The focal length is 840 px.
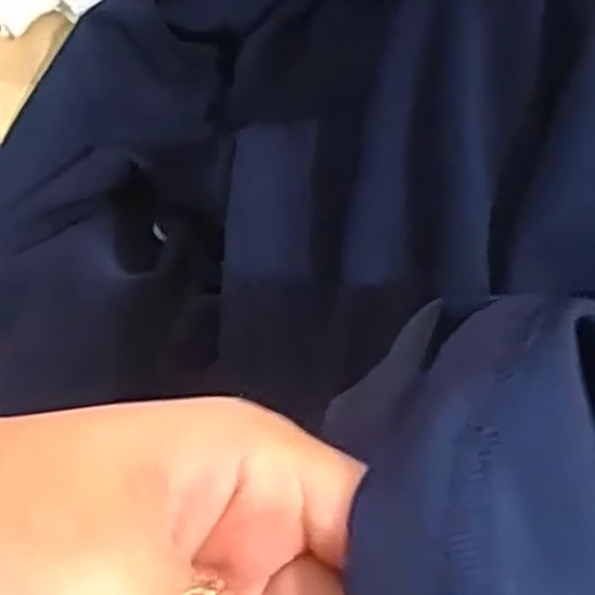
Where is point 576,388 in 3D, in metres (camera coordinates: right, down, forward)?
(0.055, 0.017, 0.180)

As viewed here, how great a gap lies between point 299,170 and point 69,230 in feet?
0.470

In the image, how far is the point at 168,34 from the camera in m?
0.413

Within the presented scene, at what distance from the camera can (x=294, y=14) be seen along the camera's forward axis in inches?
16.42

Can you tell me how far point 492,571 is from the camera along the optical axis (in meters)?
0.151

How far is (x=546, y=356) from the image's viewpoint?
175 mm

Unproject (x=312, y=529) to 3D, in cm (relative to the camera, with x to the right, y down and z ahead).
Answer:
(0.2, 4.3, 16.8)

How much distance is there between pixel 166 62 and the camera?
419 millimetres

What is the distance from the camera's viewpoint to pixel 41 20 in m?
0.446

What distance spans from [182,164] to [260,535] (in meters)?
0.250

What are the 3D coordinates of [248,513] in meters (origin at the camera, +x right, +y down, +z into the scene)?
(-0.010, 0.040, 0.167)

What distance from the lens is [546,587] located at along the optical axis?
0.157m

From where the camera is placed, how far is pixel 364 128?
0.303 m

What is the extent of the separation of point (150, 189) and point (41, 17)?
5.48 inches

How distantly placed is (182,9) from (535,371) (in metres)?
0.300

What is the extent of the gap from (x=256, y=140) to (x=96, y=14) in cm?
14.7

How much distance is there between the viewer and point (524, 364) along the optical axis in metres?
0.172

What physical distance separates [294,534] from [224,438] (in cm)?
2.2
